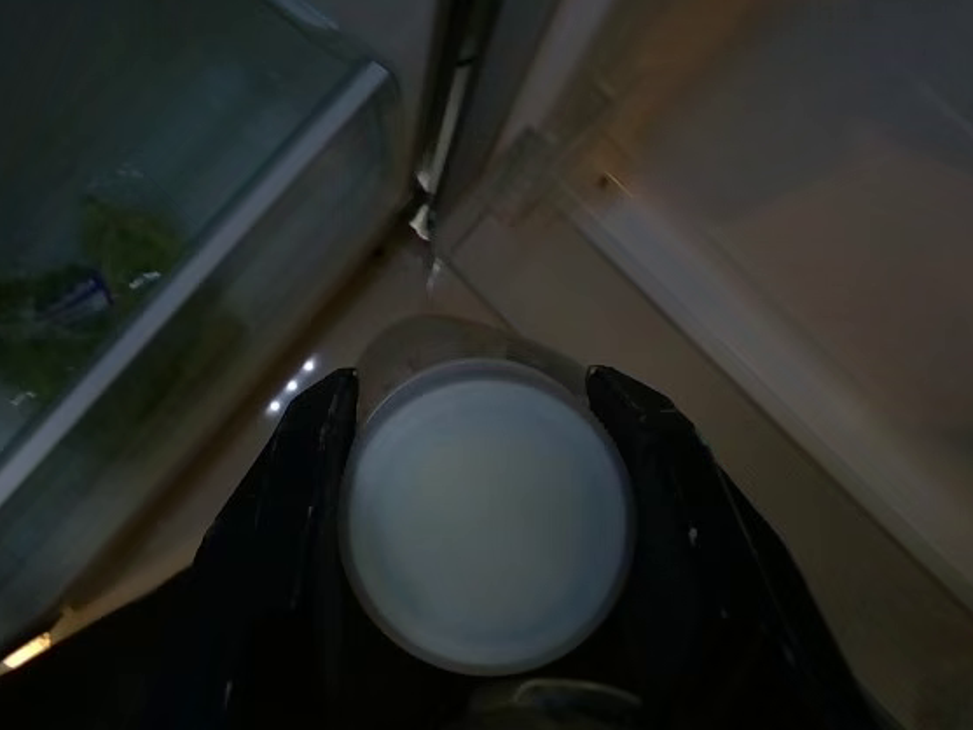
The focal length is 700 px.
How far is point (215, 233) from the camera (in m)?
0.373
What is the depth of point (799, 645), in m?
0.064
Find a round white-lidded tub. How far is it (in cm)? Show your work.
Pixel: (486, 538)
Endpoints: (342, 481), (635, 516)
Size in pixels = sqrt((635 - 342)^2 + (516 - 481)^2) = 295 px
True size: about 3.6 cm
Depth = focal length * true size / size in pixels = 700 * 3.6 / 295 = 8.5 cm
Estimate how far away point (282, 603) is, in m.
0.066
